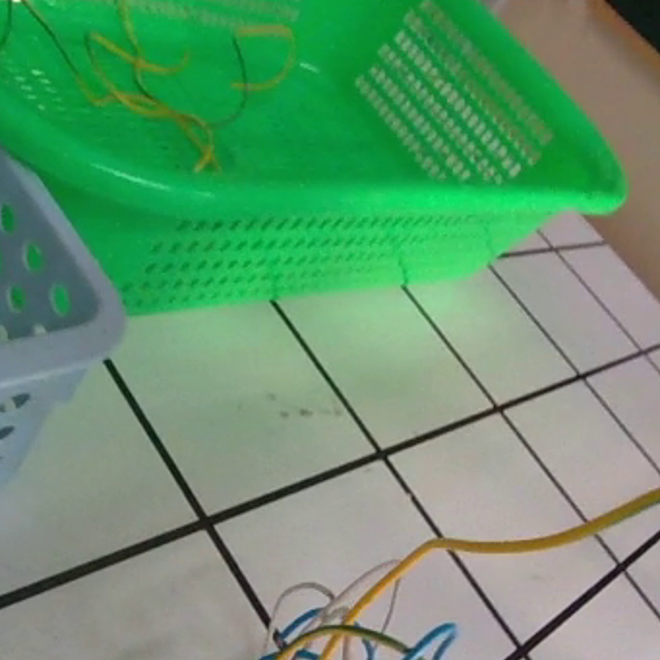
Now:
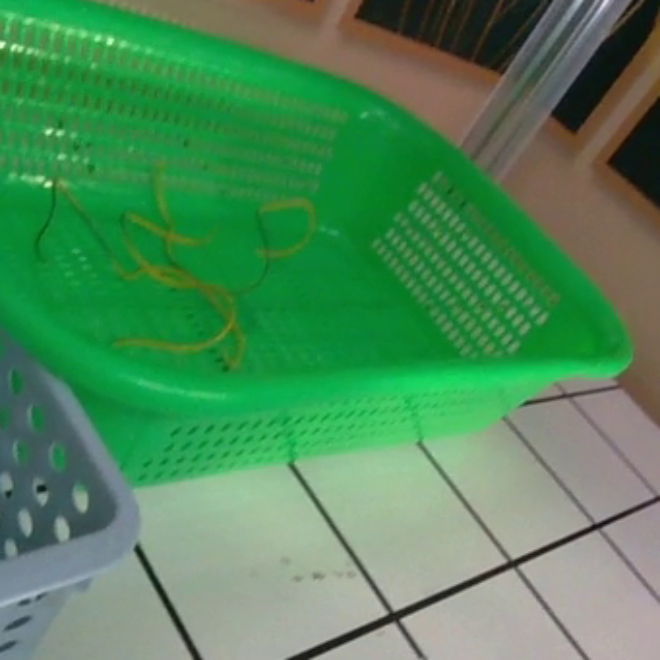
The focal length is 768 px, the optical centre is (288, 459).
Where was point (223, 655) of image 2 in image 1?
[211, 485]
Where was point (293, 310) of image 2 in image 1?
[272, 147]
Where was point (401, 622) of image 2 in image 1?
[389, 459]
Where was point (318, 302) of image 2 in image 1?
[298, 141]
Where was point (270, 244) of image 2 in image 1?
[246, 77]
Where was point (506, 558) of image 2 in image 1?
[491, 403]
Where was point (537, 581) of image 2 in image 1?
[522, 426]
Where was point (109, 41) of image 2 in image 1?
out of view
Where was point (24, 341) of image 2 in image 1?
out of view
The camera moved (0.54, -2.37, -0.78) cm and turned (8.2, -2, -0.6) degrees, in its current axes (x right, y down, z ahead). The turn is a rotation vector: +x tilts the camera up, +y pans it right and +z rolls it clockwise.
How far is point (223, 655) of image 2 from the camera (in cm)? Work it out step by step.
Match in image 1: (211, 485)
Lens distortion: small
Corrected for the turn = (211, 485) rotated by (-8.2, 2, 0.6) degrees = (236, 595)
Parallax in y = 595 - 655 = -60 px
Pixels from centre = 595 - 459 = 136 px
Depth = (focal length * move down - pixels from centre * move ahead) / parallax = (768 * (-2.37) - 136 * (-0.78)) / (-60) = (-1820.16 - (-106.08)) / (-60) = -1714.08 / (-60) = 28.6 cm
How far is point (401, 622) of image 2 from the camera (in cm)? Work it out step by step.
Match in image 1: (389, 459)
Lens distortion: small
Corrected for the turn = (389, 459) rotated by (-8.2, 2, 0.6) degrees = (417, 571)
Parallax in y = 571 - 622 = -51 px
Pixels from centre = 571 - 459 = 112 px
Depth = (focal length * move down - pixels from centre * move ahead) / parallax = (768 * (-2.37) - 112 * (-0.78)) / (-51) = (-1820.16 - (-87.36)) / (-51) = -1732.8 / (-51) = 34.0 cm
